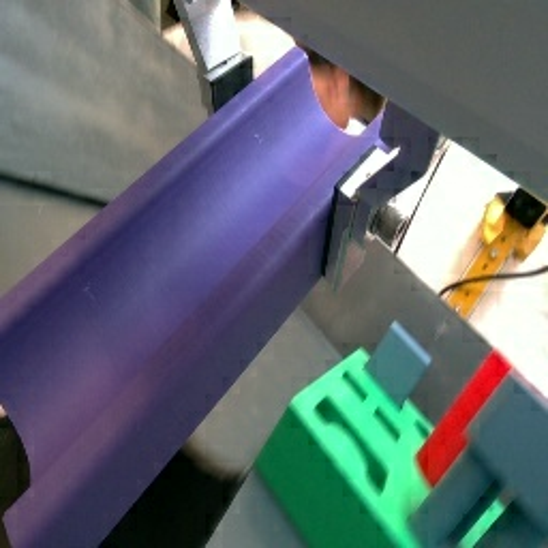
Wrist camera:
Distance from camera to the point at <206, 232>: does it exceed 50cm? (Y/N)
N
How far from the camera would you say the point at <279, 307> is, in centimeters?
The camera is 18.6cm from the point at <279, 307>.
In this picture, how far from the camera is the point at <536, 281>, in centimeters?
Around 50.3cm.
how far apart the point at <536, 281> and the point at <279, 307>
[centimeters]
Estimated: 51.2cm.
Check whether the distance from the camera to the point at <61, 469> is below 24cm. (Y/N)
Y
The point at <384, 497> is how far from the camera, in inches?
Close to 8.8in.
